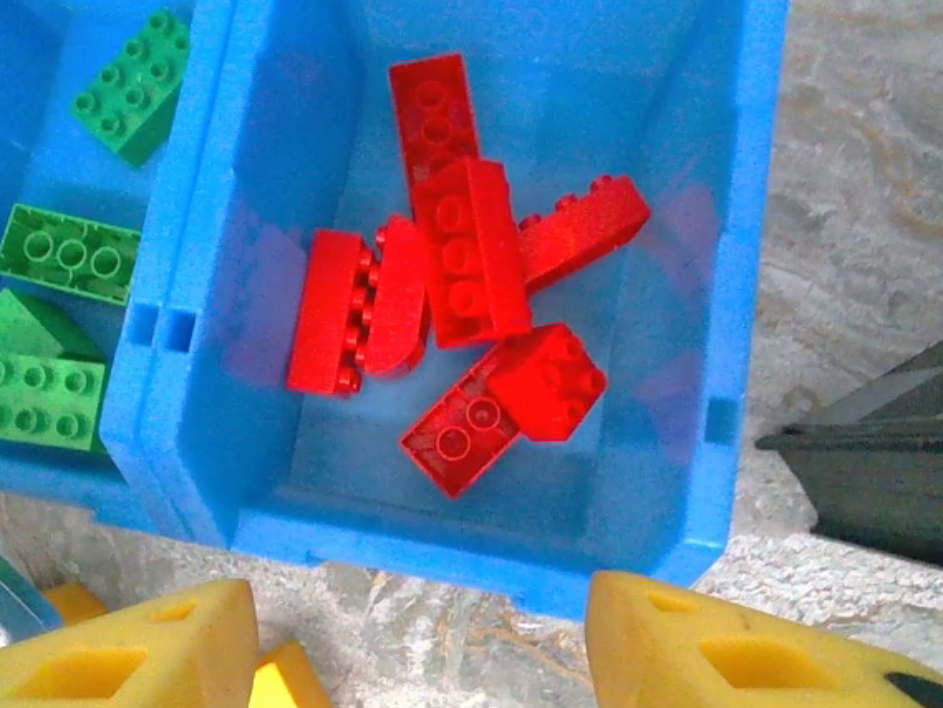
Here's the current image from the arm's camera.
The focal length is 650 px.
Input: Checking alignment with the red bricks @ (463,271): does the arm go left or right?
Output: Going by the photo, right.
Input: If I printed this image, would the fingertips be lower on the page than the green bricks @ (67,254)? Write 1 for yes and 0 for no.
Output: 1.
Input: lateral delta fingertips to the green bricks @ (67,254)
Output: Should be 15.0 cm to the left.
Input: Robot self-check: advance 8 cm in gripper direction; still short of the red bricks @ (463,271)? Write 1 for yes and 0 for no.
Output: 1
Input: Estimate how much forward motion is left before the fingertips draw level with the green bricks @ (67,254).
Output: Approx. 20.1 cm.
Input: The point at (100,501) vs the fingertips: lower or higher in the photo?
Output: The point at (100,501) is higher in the photo.
